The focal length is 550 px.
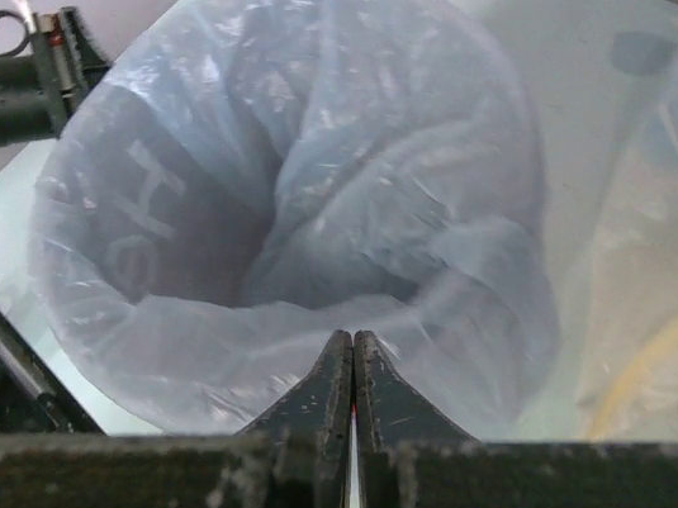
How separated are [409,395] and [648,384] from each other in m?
0.355

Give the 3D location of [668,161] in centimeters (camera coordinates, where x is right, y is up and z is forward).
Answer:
(27.1, 7.6, 44.1)

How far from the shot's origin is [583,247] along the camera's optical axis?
0.479m

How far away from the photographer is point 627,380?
1.136ft

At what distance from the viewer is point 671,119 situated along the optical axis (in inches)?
17.24

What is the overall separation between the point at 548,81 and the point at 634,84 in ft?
0.269

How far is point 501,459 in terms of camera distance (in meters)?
0.033

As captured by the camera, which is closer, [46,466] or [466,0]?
[46,466]

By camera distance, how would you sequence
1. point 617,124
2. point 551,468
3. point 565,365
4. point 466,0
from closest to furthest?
point 551,468 → point 565,365 → point 617,124 → point 466,0

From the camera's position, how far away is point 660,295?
16.87 inches

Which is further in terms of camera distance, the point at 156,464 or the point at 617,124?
the point at 617,124

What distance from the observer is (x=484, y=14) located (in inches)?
24.35

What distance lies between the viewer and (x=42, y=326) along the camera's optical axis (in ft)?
1.920

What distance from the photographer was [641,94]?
0.529 m

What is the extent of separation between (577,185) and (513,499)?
0.526 metres

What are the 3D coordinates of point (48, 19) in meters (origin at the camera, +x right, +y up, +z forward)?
(-0.186, 0.150, 0.358)

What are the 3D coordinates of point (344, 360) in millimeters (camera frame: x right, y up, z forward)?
(1, -22, 115)

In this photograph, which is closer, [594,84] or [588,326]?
[588,326]

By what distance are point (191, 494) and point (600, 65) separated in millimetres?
626

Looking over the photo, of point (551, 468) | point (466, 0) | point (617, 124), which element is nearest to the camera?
point (551, 468)

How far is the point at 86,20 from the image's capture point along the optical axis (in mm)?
759

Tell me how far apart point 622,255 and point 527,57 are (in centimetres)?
24.7
